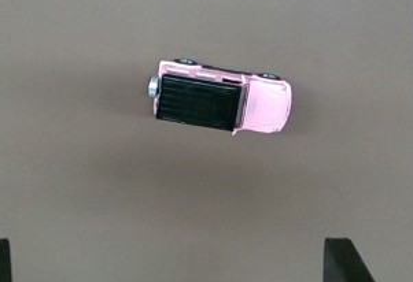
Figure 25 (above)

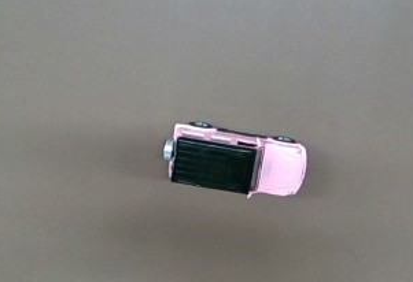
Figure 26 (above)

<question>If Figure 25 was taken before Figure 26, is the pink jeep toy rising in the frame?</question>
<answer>No.</answer>
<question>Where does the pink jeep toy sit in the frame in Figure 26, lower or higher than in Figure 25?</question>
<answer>Lower.</answer>
